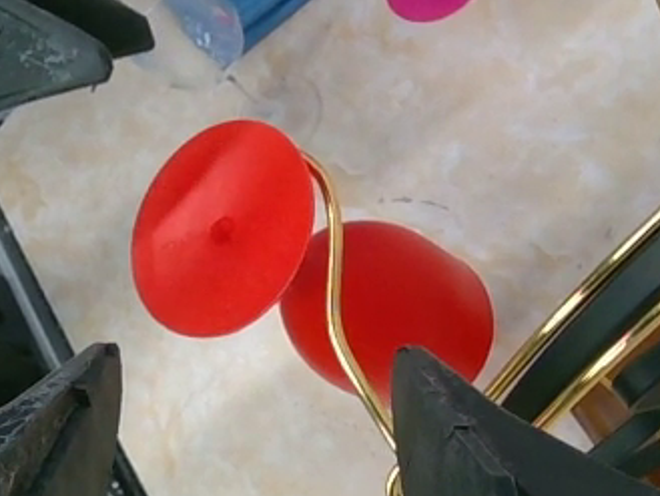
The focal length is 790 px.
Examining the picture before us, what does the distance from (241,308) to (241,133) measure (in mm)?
60

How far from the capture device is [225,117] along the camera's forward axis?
2.001 ft

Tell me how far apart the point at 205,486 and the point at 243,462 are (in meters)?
0.03

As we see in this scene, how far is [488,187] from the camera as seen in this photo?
0.50 m

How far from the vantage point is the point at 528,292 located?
0.47 m

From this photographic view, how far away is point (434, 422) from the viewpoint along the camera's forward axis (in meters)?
0.11

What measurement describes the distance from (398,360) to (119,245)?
20.05 inches

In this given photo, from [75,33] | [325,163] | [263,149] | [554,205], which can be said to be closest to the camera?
[75,33]

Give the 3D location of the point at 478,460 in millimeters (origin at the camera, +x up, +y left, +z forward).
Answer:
(-24, -17, 91)

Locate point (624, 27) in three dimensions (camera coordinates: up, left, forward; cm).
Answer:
(13.5, -18.0, 49.3)

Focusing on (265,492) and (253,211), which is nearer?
(253,211)

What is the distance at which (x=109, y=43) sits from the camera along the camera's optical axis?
0.28 meters

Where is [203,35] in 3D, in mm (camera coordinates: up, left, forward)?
(126, 75, 461)

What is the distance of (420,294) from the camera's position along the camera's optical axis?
0.32 m

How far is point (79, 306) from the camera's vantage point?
61.7 centimetres

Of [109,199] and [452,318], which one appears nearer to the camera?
[452,318]

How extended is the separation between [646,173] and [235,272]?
30.3cm

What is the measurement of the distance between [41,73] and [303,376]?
1.042 feet

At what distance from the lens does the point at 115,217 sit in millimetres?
629

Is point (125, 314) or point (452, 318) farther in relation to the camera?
point (125, 314)

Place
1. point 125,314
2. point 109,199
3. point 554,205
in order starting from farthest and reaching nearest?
1. point 109,199
2. point 125,314
3. point 554,205

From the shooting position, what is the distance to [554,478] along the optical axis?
85 mm

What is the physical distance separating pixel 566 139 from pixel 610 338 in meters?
0.33
